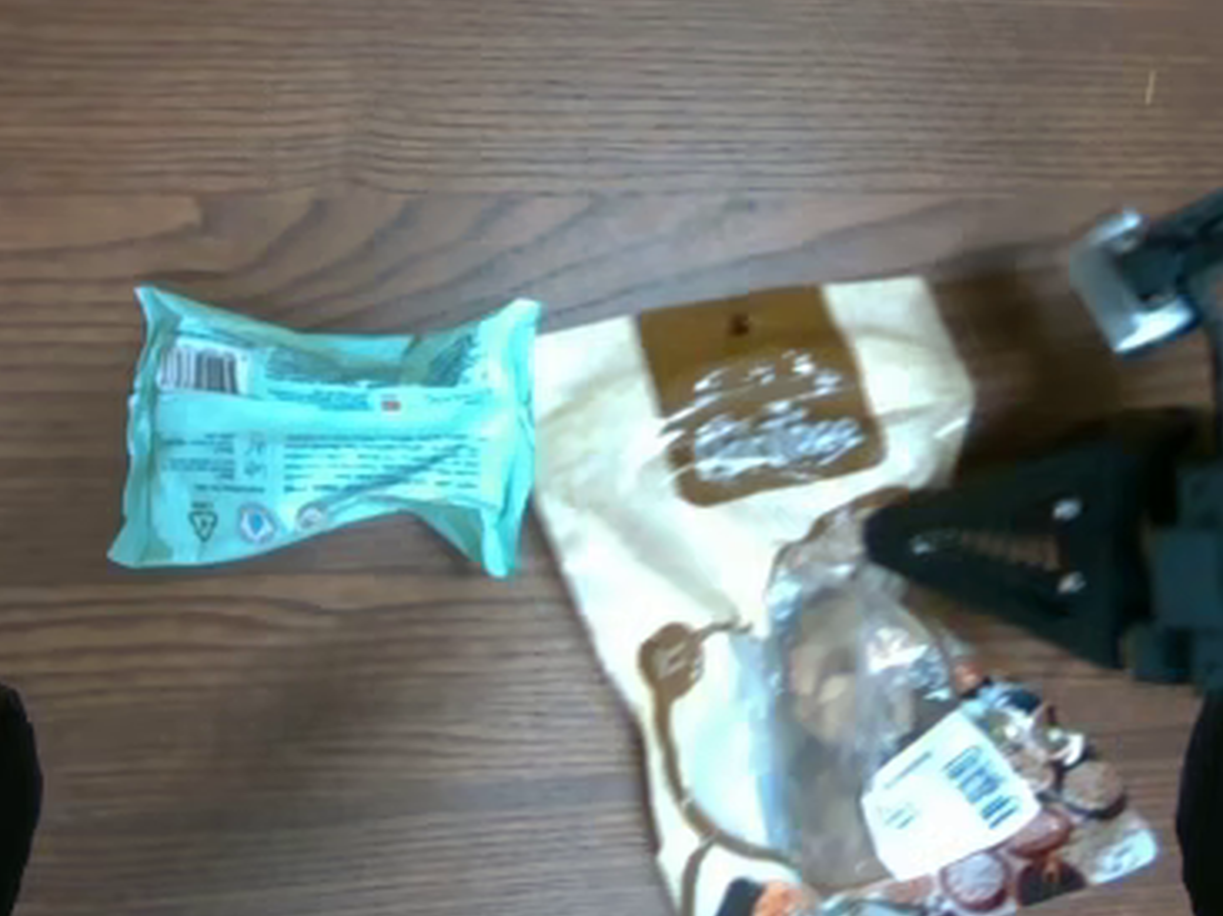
the white barcode label at (947, 797) span across ... 5.5 centimeters
camera depth of the white barcode label at (947, 797) ... 36.6 centimeters
dist the white barcode label at (947, 797) to the teal packet at (302, 432) ... 24.6 centimeters
